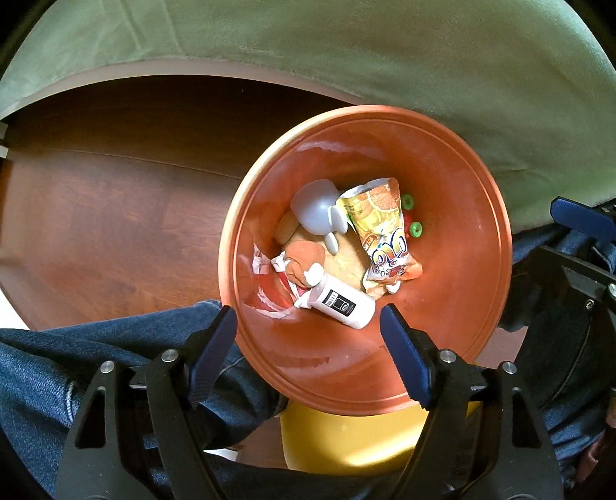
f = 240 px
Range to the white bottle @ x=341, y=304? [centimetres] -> 26.7 cm.
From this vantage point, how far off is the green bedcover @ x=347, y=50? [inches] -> 4.6 in.
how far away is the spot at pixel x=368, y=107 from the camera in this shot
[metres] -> 0.135 m.
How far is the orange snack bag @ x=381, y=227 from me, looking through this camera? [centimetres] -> 23.5 cm.
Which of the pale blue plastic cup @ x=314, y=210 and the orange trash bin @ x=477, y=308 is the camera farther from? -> The pale blue plastic cup.
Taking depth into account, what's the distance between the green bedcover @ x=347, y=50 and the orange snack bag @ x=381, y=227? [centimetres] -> 17.0 cm.
